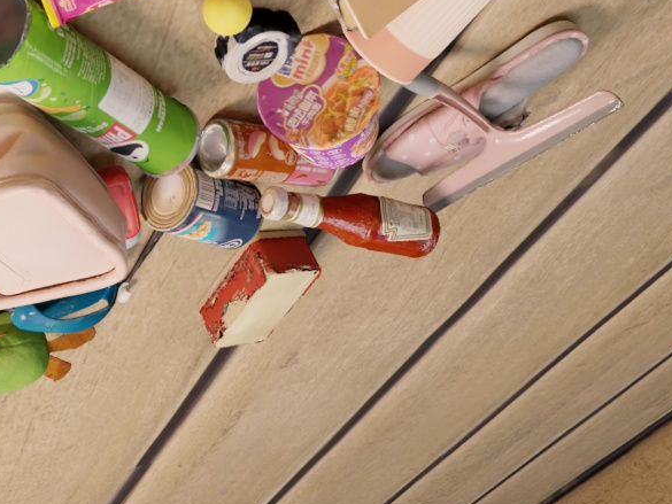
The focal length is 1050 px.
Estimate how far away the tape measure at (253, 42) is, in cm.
91.2
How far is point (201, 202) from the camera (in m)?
1.019
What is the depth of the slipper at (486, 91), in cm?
112.5
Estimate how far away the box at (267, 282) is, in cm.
127.6
